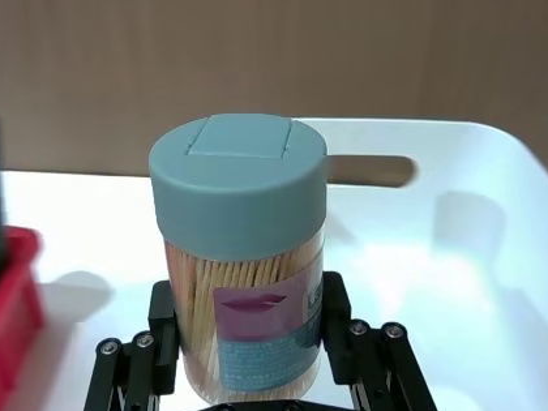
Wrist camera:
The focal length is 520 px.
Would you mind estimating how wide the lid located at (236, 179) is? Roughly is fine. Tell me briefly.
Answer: I'd put it at 4cm.
